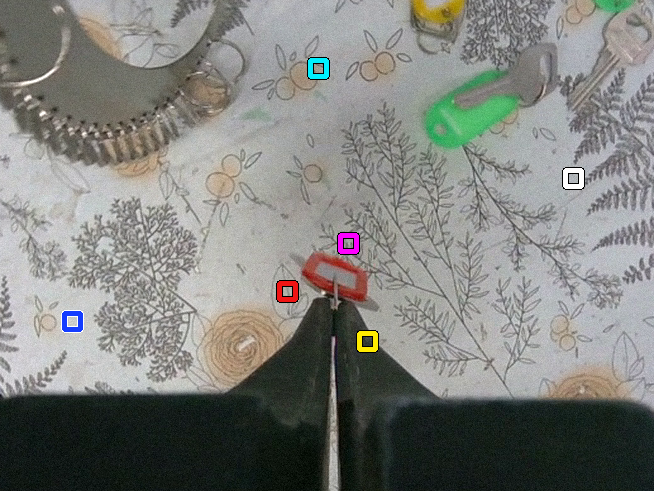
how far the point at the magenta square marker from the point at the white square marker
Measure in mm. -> Approx. 110 mm
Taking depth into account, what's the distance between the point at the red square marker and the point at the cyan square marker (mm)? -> Approx. 101 mm
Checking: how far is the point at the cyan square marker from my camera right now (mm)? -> Approx. 218 mm
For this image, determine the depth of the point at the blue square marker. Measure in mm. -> Approx. 227 mm
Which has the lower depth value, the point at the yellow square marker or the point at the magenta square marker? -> The point at the yellow square marker
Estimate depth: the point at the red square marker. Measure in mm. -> Approx. 229 mm
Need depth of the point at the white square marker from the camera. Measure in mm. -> Approx. 229 mm
